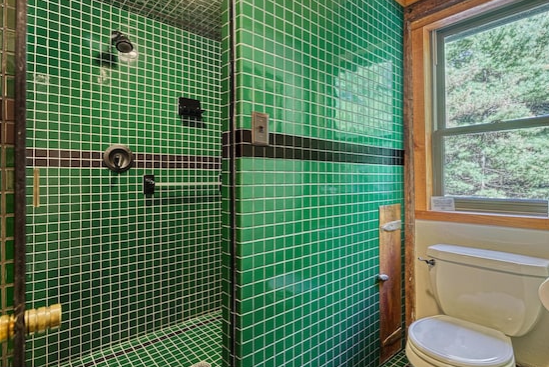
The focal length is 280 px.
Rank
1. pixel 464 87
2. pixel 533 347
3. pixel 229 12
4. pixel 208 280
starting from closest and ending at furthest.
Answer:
1. pixel 229 12
2. pixel 533 347
3. pixel 464 87
4. pixel 208 280

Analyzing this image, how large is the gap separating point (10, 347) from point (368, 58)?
6.13 feet

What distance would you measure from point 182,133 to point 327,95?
137cm

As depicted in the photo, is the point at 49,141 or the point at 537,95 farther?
the point at 49,141

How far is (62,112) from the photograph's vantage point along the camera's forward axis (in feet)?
5.90

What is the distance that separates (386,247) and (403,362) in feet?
2.43

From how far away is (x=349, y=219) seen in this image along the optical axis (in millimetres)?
1547

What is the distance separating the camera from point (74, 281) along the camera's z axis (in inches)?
73.6

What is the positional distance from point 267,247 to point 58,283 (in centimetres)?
149

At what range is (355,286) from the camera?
5.18 ft

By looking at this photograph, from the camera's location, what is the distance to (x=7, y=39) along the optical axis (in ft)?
1.97

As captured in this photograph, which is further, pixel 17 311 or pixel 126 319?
pixel 126 319

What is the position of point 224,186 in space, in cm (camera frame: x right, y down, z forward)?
(-21, 1, 118)

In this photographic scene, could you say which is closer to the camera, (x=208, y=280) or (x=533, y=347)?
(x=533, y=347)

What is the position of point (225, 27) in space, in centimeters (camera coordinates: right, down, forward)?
(-20, -63, 112)

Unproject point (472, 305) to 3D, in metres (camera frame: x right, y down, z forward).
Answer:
(1.06, 0.65, 1.44)

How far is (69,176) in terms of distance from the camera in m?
1.83

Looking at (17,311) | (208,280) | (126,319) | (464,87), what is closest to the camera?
(17,311)

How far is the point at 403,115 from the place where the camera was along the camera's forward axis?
74.9 inches

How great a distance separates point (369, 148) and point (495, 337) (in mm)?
1122

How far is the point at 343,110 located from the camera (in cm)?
149

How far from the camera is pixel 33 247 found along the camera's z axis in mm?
1738

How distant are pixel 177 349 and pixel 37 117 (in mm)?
1717
